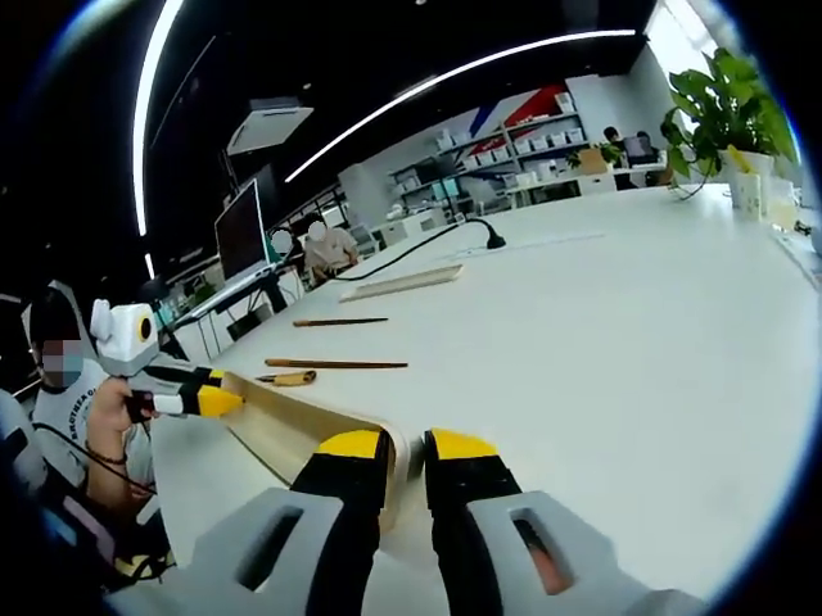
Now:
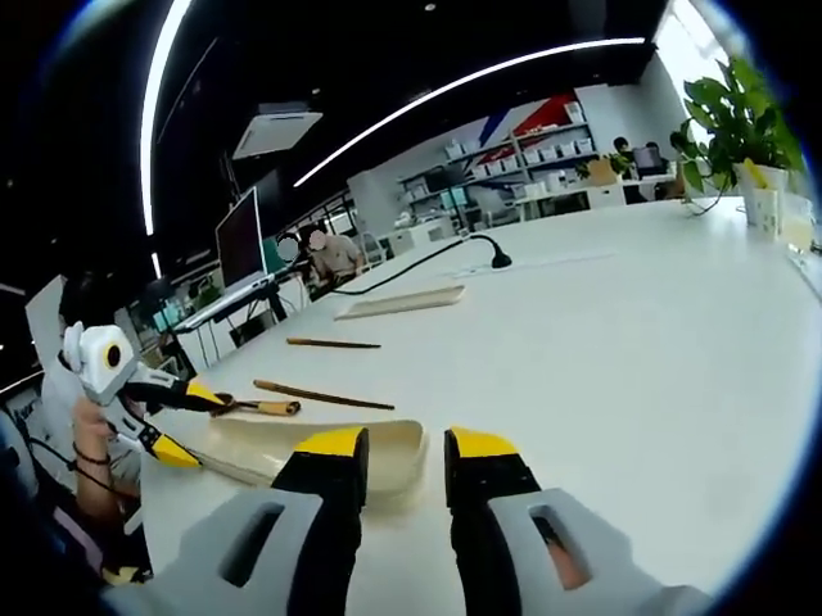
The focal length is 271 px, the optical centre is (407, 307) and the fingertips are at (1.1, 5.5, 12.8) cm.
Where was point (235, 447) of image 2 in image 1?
[255, 417]
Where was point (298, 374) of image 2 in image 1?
[310, 349]
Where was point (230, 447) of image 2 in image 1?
[250, 418]
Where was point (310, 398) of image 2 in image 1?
[326, 368]
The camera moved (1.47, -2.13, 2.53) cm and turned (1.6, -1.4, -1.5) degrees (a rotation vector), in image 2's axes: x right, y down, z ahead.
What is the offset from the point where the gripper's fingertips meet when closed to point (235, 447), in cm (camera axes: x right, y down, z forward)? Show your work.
Match in image 1: (255, 417)
Lens distortion: too large to triangulate
Estimated depth ≈ 18.6 cm
Right of the camera ≈ -15.6 cm
Down from the camera ≈ 12.8 cm
Offset = (right, down, depth) − fingertips = (-15.6, 12.8, 18.6) − (1.1, 5.5, 12.8) = (-16.7, 7.3, 5.8) cm
If I closed now, would that point be between the fingertips? no
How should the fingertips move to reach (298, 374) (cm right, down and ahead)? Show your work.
Match in image 1: (310, 349)
Lens distortion: too large to triangulate
Estimated depth ≈ 31.0 cm
Right of the camera ≈ -13.5 cm
Down from the camera ≈ 8.3 cm
Offset = (right, down, depth) − fingertips = (-13.5, 8.3, 31.0) − (1.1, 5.5, 12.8) = (-14.6, 2.8, 18.2) cm
If I closed now, would that point be between the fingertips? no
